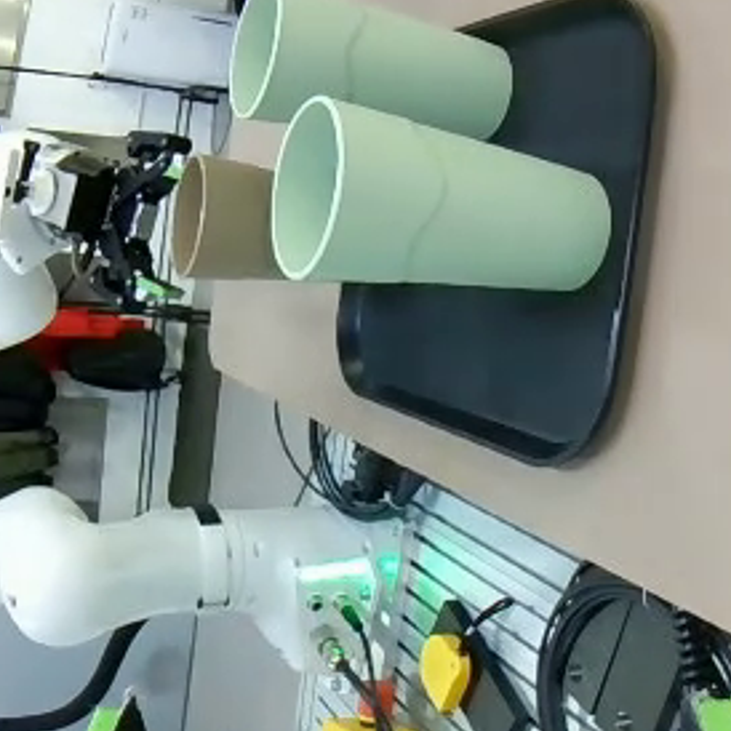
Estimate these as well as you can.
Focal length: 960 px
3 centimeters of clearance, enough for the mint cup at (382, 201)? No
